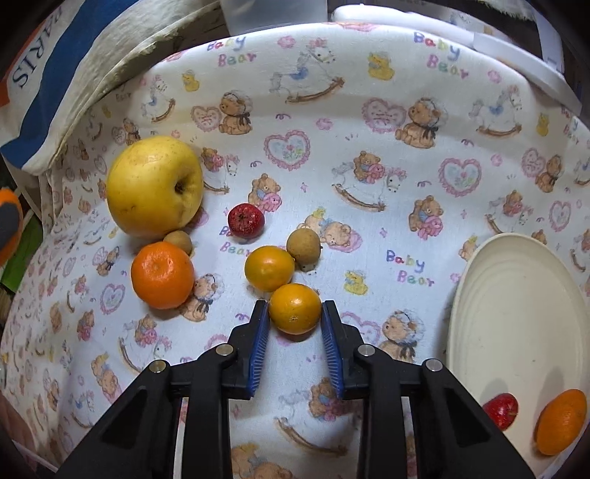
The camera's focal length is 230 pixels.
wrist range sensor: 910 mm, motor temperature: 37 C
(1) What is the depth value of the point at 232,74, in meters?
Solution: The point at 232,74 sits about 0.115 m away.
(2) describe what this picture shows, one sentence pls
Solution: A black two-fingered gripper reaches toward a small round orange-yellow fruit on a cloth printed with teddy bears and hearts, with other fruits around it and a cream plate holding two more on the right.
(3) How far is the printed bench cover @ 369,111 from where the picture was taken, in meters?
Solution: It's 0.119 m away.
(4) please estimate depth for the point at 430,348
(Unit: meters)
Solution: 0.108 m from the camera.
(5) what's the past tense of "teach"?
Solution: The past tense of "teach" is "taught".
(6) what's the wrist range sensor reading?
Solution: The wrist range sensor reads 910 mm.
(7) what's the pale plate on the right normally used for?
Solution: Holding or serving food
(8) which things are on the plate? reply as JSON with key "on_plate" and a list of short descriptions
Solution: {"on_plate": ["small red fruit", "orange fruit"]}
